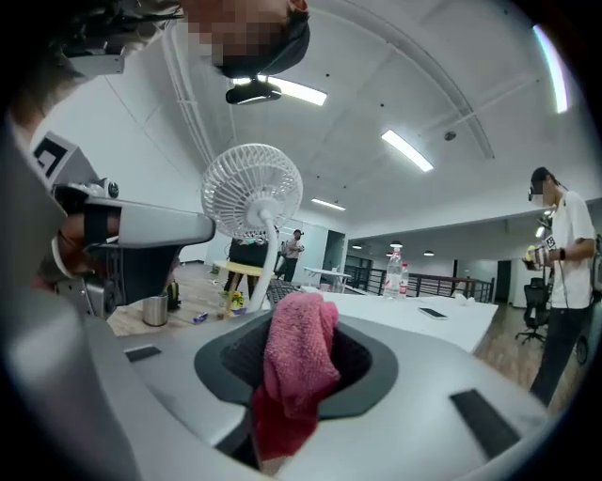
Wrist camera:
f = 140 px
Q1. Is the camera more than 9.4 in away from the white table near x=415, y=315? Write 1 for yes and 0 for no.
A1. 1

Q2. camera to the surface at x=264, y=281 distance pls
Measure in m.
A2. 0.123 m

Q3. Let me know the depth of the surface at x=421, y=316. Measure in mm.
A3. 406 mm

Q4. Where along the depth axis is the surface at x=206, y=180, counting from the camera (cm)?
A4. 14.0 cm

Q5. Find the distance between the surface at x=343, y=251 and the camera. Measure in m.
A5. 5.313 m

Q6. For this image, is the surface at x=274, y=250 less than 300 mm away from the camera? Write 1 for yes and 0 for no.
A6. 1

